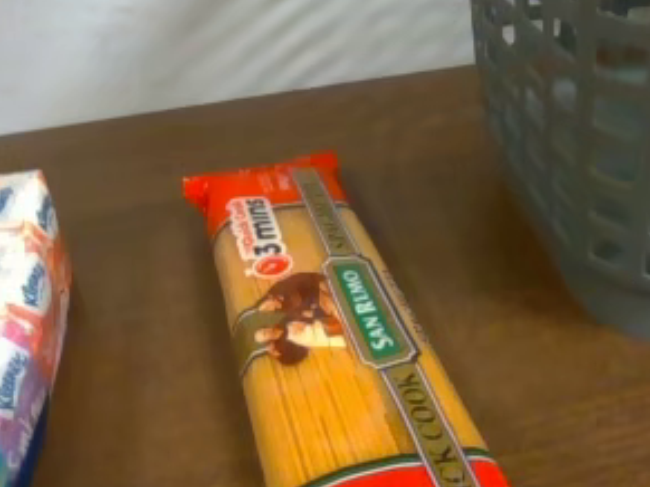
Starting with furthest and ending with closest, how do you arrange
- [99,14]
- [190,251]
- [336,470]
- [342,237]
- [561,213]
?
[99,14] > [190,251] > [342,237] > [561,213] > [336,470]

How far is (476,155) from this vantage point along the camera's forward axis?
0.506m

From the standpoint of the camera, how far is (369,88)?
0.612m

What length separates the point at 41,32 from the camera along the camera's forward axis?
1.853 feet

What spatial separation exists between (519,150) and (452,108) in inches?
7.18

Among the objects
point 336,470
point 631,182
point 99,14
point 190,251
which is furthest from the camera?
point 99,14

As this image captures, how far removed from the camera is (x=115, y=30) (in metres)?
0.573

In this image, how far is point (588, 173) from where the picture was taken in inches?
12.06

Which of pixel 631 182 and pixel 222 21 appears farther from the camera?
pixel 222 21

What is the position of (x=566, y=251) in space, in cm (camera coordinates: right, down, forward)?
(11.8, 0.4, 35.8)

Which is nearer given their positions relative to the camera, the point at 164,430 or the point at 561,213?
the point at 164,430

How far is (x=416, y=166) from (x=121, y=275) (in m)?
0.209

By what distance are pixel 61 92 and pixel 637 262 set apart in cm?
46.9

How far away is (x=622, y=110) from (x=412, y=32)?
35.2 cm

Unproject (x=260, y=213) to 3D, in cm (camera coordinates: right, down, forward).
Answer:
(-3.6, -1.7, 40.0)

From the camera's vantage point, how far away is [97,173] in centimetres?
53.3

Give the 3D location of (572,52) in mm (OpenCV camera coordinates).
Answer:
(102, -78, 297)

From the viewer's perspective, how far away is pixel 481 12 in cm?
41.3

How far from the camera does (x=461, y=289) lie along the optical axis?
15.30 inches

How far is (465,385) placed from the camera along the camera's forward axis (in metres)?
0.333

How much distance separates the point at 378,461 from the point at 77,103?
1.478 feet

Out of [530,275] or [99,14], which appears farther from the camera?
[99,14]

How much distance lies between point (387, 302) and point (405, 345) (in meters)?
0.030
